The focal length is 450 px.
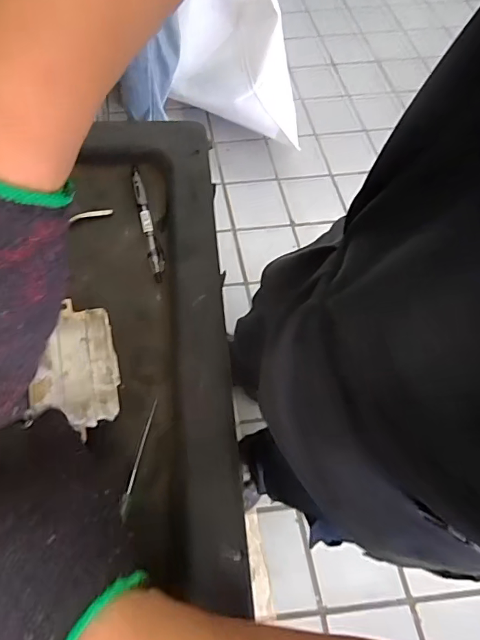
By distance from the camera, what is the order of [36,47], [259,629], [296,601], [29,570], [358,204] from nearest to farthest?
[36,47] → [29,570] → [259,629] → [358,204] → [296,601]

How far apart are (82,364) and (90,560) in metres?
0.168

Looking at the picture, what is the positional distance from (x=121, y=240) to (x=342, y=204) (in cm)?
135.7

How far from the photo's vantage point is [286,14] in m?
2.020

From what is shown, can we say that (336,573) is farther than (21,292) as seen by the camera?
Yes

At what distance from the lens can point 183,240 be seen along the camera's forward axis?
427mm

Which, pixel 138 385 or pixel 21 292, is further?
pixel 138 385

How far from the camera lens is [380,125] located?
181.4 centimetres

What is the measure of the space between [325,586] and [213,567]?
106.2cm

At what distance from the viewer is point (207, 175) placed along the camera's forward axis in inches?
18.04

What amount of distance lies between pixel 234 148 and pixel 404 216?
150.9cm

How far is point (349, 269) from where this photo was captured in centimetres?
36.3

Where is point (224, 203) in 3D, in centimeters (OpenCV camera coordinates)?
(-5.7, -43.5, 159.1)

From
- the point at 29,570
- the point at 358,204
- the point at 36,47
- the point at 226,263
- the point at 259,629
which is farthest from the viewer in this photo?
the point at 226,263

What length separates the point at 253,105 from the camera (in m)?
1.582

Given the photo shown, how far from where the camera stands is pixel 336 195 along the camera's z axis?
65.74 inches

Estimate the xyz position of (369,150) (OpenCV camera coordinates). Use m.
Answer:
(0.494, -0.681, 1.773)

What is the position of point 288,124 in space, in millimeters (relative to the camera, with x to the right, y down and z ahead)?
(179, -735, 1613)

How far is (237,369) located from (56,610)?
0.872 m

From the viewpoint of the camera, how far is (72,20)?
141 mm

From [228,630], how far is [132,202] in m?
0.350

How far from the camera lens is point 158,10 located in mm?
168

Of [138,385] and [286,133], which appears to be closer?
[138,385]
